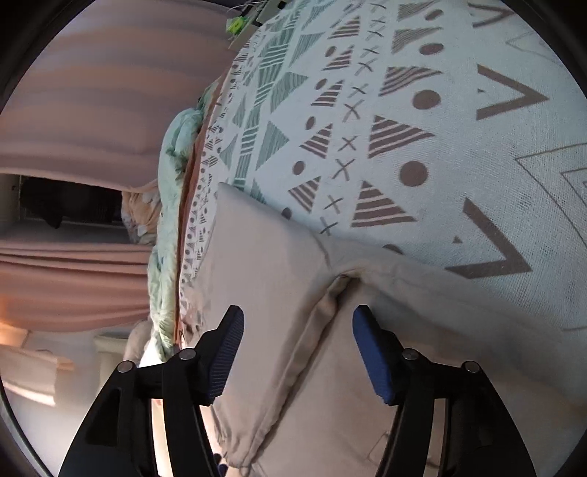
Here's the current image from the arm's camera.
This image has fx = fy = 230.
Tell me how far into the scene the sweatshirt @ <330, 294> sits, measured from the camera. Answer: About 12.8 centimeters.
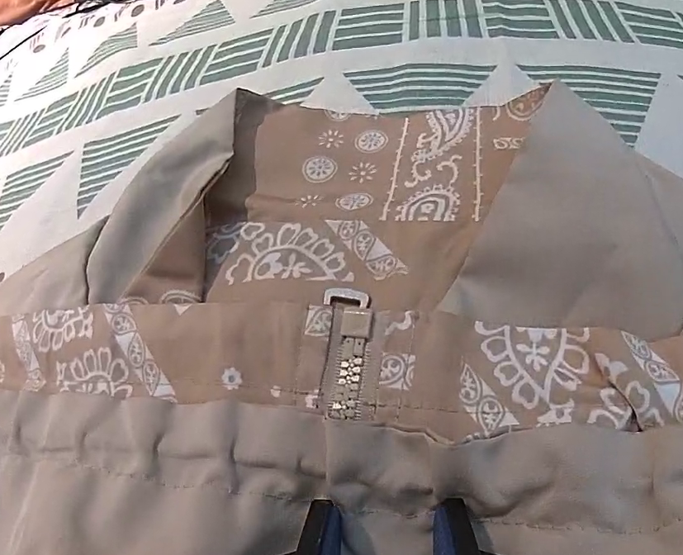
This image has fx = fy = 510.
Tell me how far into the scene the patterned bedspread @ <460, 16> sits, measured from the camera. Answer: About 23.7 centimeters.
